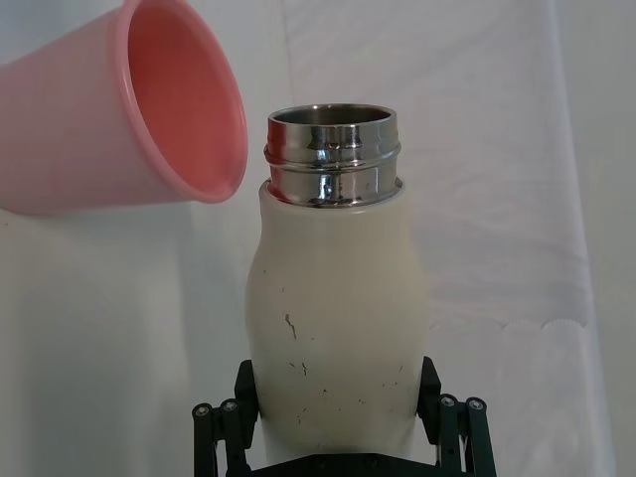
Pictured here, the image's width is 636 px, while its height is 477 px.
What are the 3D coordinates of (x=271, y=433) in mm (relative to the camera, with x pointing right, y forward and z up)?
(-19, 150, -73)

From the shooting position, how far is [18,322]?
0.140m

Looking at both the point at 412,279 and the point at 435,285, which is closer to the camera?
the point at 412,279

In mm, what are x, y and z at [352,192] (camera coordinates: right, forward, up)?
(9, 107, 14)

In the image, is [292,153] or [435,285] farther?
[435,285]

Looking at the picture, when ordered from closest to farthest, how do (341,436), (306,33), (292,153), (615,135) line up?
(292,153) → (341,436) → (615,135) → (306,33)

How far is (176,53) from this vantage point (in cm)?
14.3

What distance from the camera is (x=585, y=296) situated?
39.5 centimetres

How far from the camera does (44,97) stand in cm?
10.4

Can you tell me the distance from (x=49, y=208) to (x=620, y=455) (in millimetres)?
535

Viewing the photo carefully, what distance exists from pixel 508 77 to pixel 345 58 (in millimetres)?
174

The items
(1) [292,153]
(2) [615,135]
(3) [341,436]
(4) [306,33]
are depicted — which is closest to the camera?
(1) [292,153]

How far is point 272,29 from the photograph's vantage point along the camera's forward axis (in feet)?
1.422

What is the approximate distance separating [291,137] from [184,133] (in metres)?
0.070

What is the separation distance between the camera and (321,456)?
12.8cm

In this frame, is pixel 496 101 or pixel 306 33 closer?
pixel 496 101

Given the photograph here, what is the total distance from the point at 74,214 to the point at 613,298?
476 millimetres

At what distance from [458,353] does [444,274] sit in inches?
3.48

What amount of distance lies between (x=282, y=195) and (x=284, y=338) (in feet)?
0.148

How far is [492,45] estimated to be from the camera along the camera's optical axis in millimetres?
396

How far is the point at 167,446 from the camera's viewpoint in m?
0.204

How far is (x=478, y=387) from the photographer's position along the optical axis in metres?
0.425

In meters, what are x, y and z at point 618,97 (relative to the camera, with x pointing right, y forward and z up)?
(0.301, 0.392, 0.149)
